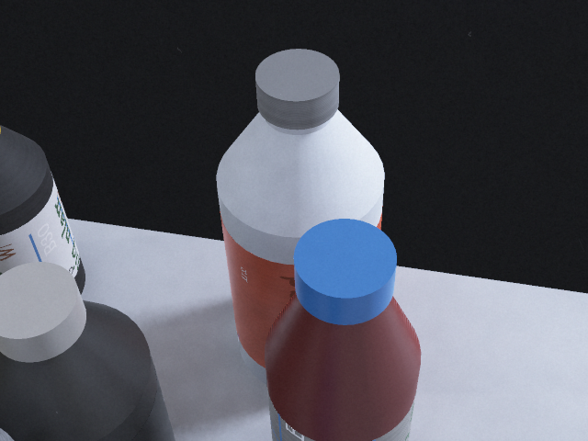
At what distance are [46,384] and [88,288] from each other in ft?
0.592

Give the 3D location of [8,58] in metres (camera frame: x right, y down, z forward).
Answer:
(-0.302, -0.172, 0.878)

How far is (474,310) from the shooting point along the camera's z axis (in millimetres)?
425

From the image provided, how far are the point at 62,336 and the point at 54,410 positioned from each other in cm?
2.8

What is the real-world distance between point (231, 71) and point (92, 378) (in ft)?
1.942

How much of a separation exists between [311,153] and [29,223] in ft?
0.494

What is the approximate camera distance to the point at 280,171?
0.304m

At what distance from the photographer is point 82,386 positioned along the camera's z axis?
0.882 ft

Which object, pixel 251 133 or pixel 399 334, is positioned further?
pixel 251 133

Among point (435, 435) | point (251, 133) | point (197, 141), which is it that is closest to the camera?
point (251, 133)

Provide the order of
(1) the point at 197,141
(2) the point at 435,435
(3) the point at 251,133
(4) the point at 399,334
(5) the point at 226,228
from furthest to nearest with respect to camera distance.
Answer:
(1) the point at 197,141 > (2) the point at 435,435 > (5) the point at 226,228 > (3) the point at 251,133 > (4) the point at 399,334

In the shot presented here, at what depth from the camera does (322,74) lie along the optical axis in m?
0.295

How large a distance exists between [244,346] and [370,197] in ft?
0.373

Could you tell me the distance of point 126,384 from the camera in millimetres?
280

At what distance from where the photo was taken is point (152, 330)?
422 mm

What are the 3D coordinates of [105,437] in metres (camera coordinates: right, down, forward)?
(-0.063, 0.072, 0.275)

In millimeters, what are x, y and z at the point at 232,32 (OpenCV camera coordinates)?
(-58, -180, 792)

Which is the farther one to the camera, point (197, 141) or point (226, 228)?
point (197, 141)

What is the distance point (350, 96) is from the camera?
819 millimetres

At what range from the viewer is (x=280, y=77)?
0.294 meters

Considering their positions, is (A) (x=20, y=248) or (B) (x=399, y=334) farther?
(A) (x=20, y=248)

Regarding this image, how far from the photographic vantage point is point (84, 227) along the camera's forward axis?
47.1 centimetres

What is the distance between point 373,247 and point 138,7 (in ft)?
2.016
